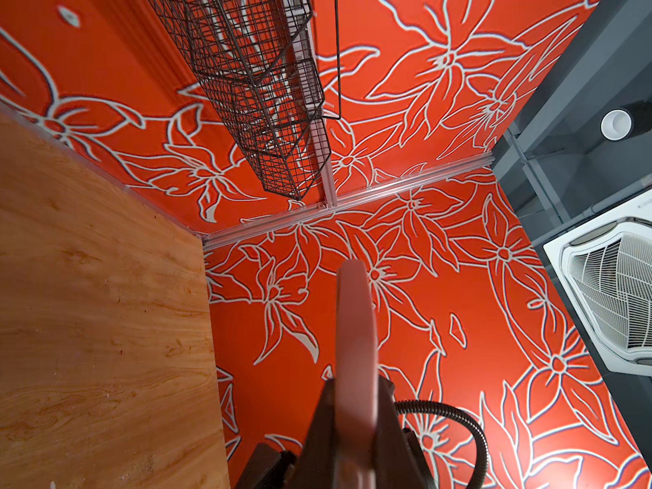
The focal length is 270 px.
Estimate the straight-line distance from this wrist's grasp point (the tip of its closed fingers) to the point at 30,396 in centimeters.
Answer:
40.6

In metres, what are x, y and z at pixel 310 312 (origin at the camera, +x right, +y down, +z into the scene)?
(-0.038, 0.179, 0.798)

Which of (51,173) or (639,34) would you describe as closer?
(51,173)

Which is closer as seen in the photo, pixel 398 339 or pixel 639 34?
pixel 398 339

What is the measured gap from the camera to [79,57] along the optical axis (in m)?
0.369

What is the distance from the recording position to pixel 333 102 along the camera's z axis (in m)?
0.513

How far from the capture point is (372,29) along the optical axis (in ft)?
1.339

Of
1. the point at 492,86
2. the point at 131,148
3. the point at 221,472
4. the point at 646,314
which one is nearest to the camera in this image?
the point at 131,148

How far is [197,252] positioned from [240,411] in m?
0.404

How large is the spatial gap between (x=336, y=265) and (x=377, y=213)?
203mm

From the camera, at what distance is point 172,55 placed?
39.3cm

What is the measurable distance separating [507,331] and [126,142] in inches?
37.20

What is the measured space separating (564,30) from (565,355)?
711 mm

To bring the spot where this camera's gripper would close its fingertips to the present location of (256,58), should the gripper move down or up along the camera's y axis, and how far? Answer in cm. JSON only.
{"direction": "up", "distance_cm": 30.3}

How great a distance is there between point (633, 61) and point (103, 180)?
303.9cm

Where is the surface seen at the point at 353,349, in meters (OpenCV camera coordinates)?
(0.007, 0.024, 0.069)

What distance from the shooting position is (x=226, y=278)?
0.854m

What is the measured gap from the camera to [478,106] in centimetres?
62.4

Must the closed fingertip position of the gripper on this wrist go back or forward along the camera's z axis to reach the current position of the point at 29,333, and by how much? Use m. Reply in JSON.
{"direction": "forward", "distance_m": 0.244}

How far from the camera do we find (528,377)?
67.7cm

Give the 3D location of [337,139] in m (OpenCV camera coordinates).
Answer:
(0.030, -0.223, 0.616)

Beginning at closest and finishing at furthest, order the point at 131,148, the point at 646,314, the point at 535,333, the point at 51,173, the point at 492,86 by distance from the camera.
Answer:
the point at 51,173 → the point at 131,148 → the point at 492,86 → the point at 535,333 → the point at 646,314

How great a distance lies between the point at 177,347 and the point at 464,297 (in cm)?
71.1

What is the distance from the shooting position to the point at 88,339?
40.4 cm

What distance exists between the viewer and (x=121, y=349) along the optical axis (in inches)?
17.84

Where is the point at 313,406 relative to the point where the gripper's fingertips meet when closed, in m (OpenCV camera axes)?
(-0.034, 0.343, 0.633)

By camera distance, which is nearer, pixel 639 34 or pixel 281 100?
pixel 281 100
